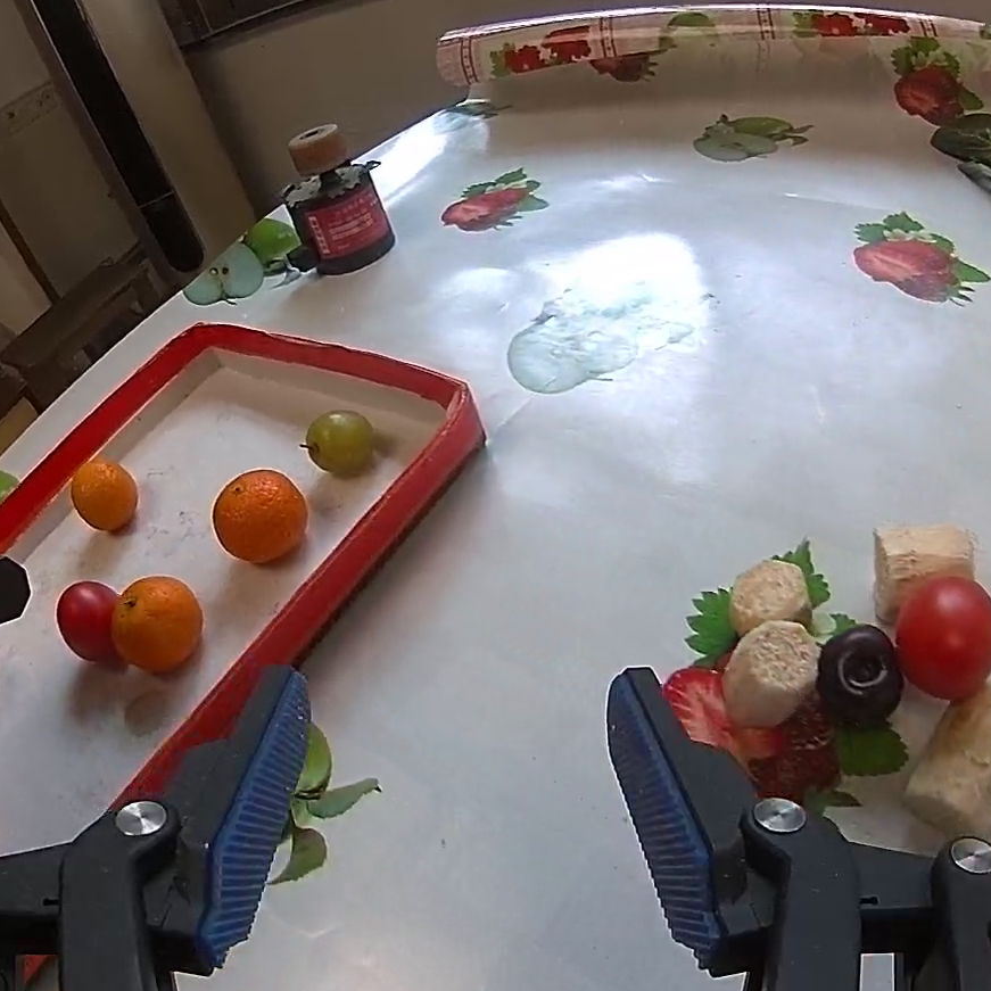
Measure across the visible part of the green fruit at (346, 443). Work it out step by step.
Physical size ≈ 2.8 cm
Endpoints: (304, 443), (373, 443)
Size in the image = 373 − 304 = 69 px
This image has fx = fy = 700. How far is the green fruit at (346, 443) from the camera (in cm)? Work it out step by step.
Depth = focal length × physical size ÷ size in the image = 700 × 2.8 ÷ 69 = 28.4 cm
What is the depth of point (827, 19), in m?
0.357
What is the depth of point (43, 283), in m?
1.765
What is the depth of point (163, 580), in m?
0.241
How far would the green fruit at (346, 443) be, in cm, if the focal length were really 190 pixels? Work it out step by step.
Depth = focal length × physical size ÷ size in the image = 190 × 2.8 ÷ 69 = 7.7 cm
